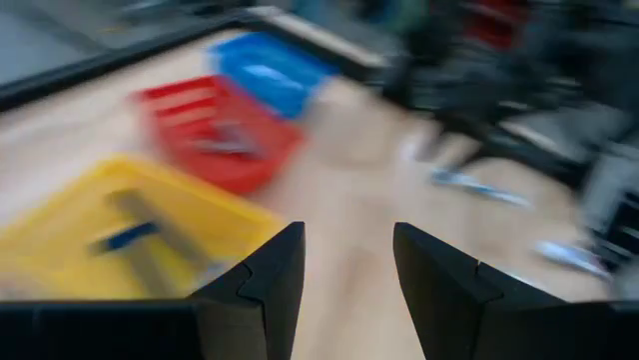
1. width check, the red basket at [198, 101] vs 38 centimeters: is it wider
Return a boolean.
False
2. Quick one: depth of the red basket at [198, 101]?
Around 40 centimeters
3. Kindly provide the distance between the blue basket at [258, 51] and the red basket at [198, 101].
Around 18 centimeters
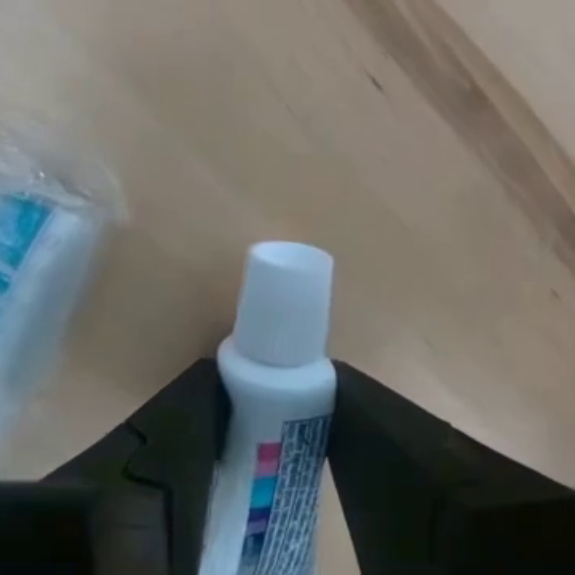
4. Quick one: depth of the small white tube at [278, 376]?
Around 9 centimeters
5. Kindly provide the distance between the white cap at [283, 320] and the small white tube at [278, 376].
Around 1 centimeter
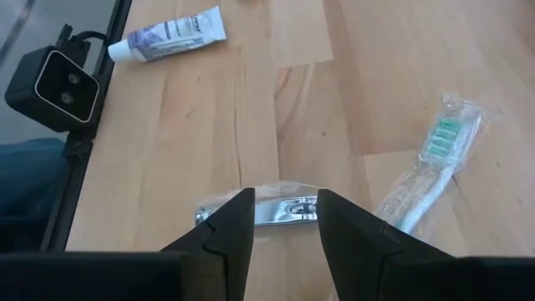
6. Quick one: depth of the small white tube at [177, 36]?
Around 22 centimeters
